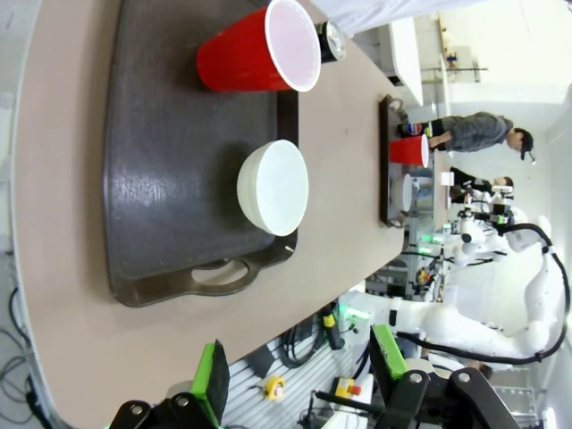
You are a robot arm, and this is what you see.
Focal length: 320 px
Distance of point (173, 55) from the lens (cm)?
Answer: Depth: 29.0 cm.
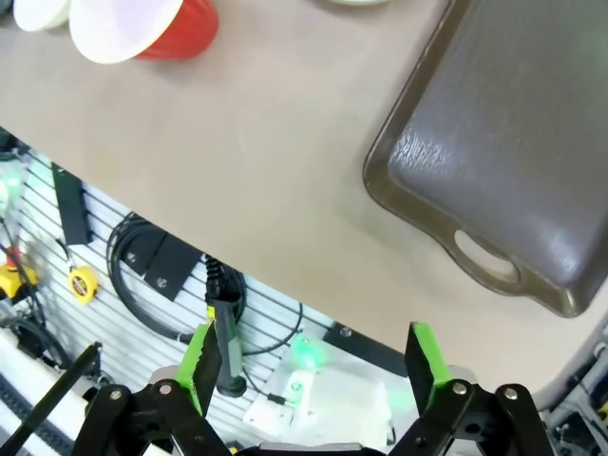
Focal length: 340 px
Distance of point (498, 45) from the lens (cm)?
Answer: Depth: 23.3 cm.
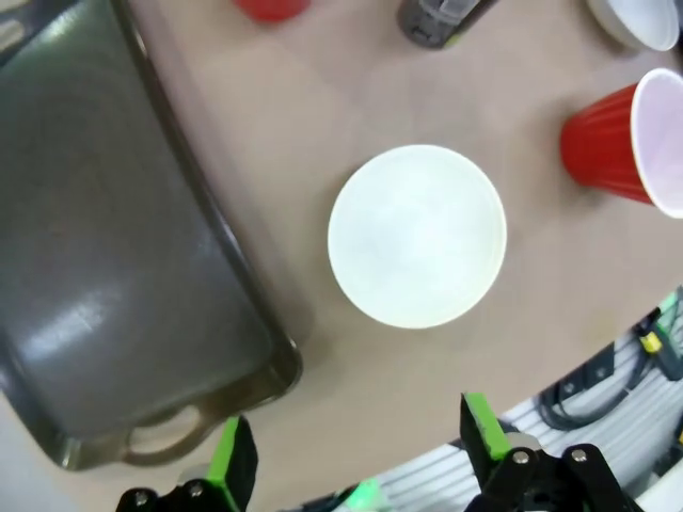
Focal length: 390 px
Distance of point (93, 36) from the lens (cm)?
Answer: Depth: 22.4 cm.
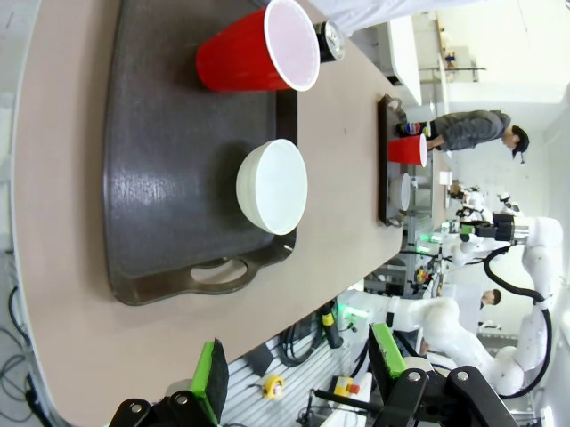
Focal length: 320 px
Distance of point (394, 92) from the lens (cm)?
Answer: Depth: 106.4 cm.
